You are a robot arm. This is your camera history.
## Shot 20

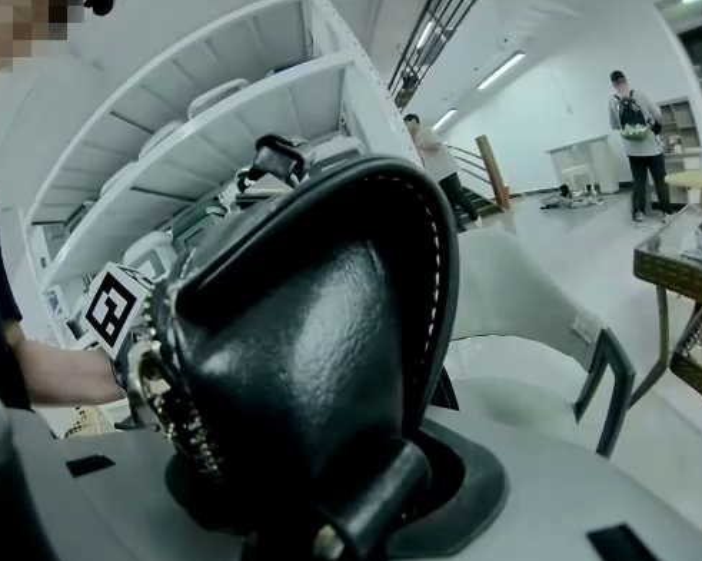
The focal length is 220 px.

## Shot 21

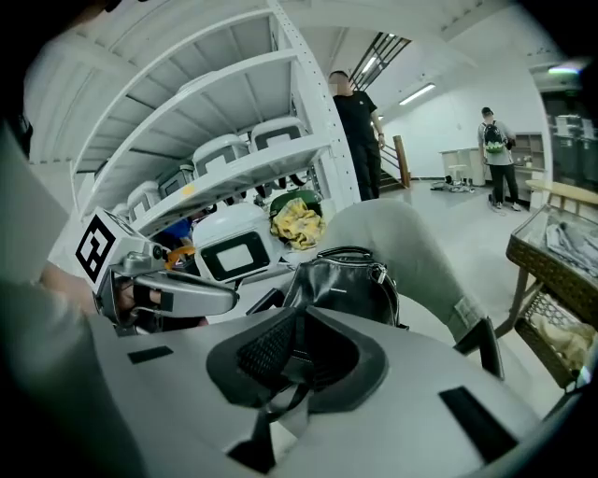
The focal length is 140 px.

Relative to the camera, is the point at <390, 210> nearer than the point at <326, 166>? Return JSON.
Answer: {"result": true}
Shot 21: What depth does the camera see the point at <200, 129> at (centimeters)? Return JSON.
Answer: {"result_cm": 63.0}
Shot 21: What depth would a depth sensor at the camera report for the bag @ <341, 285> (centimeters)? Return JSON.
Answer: {"result_cm": 32.9}
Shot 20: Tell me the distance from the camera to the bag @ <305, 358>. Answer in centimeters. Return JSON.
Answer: {"result_cm": 7.6}
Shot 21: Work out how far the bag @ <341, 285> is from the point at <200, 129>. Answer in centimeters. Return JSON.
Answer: {"result_cm": 110.3}
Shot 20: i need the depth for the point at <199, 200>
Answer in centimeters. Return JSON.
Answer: {"result_cm": 108.9}
